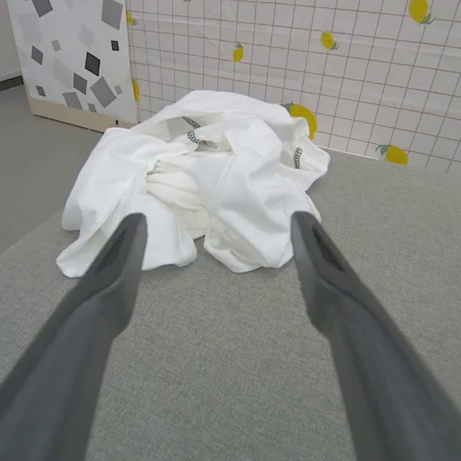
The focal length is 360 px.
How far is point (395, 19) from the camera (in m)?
0.800
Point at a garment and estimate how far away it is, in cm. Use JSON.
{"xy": [216, 165], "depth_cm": 28.8}
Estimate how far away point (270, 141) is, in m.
0.308
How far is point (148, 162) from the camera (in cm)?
33.7
